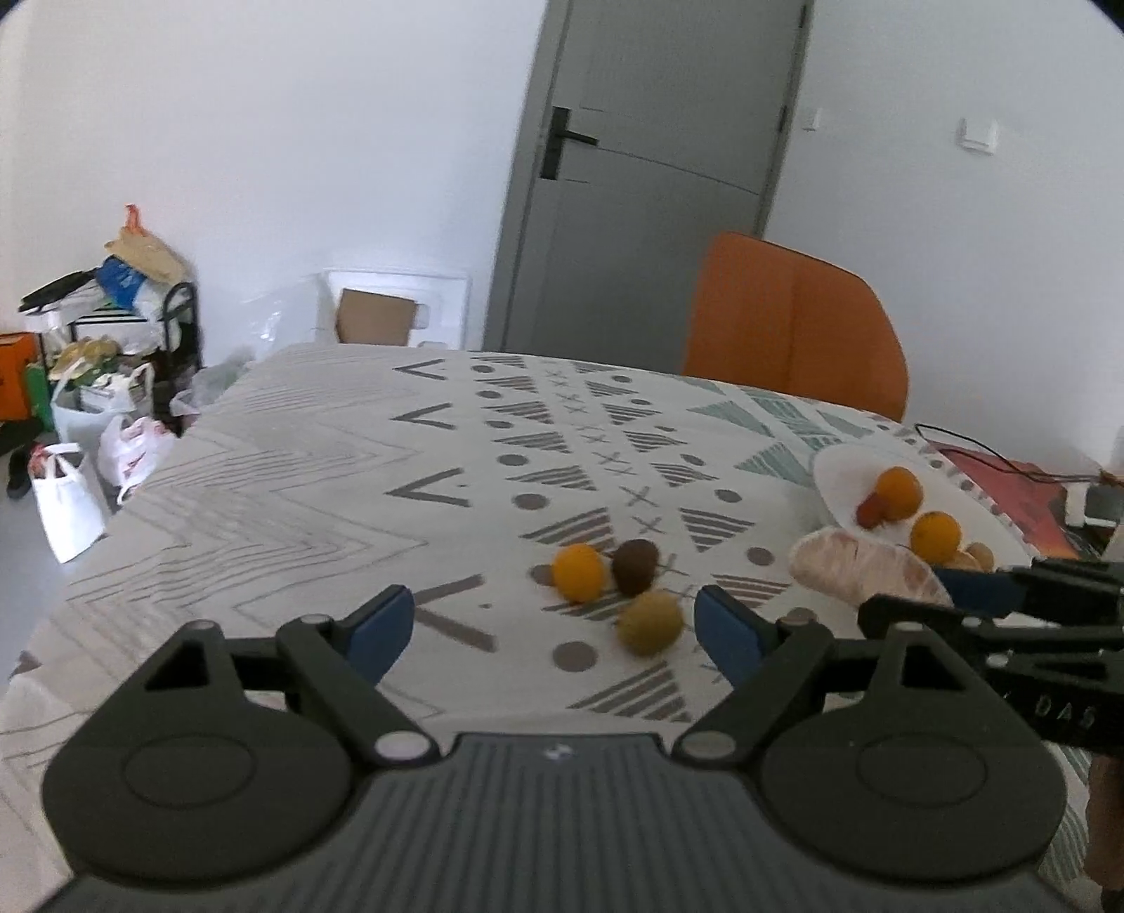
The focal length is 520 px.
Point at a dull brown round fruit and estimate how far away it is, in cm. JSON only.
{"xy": [636, 566], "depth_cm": 23.4}
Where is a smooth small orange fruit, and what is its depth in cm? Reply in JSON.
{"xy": [578, 573], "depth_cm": 22.4}
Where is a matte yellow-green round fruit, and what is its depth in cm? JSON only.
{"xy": [650, 622], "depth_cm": 20.2}
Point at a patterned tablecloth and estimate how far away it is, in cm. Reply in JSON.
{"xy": [282, 506], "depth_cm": 23.8}
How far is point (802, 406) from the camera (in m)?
0.520
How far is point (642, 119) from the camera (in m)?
1.359
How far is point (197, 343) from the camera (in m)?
1.443
